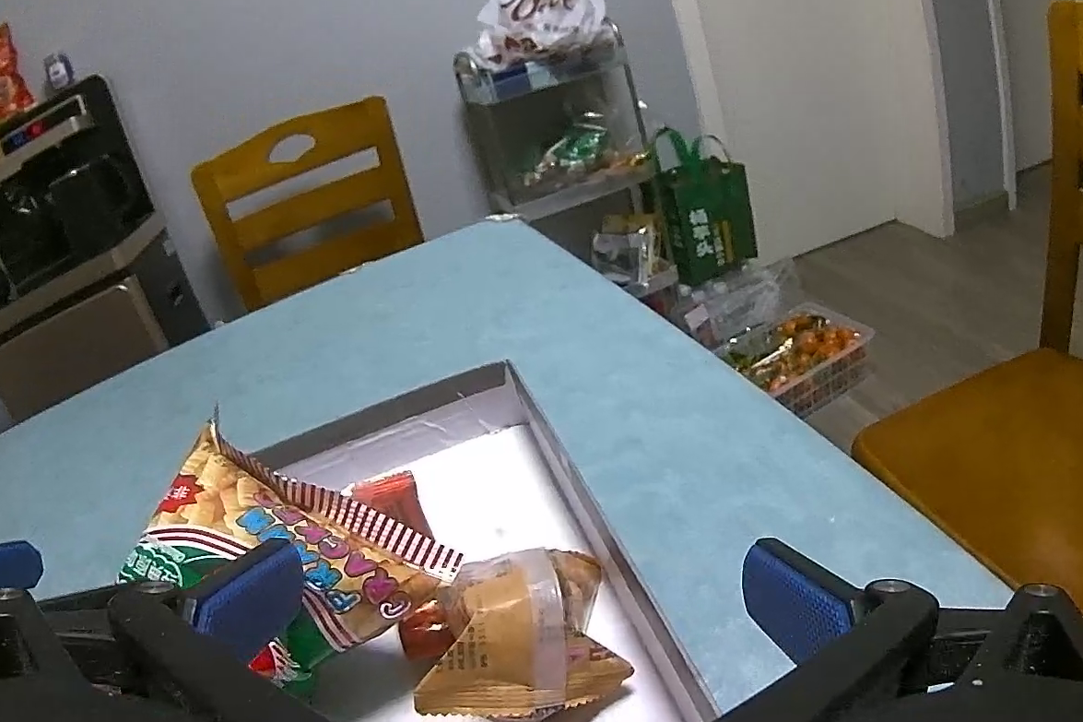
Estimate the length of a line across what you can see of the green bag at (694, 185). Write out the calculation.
Physical size ≈ 38.7 cm
Edges: (667, 127), (732, 267)
Apparent size = sqrt((732 - 667)^2 + (267 - 127)^2) = 154 px
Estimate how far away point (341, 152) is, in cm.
130.2
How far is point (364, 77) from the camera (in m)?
1.399
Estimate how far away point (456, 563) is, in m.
0.216
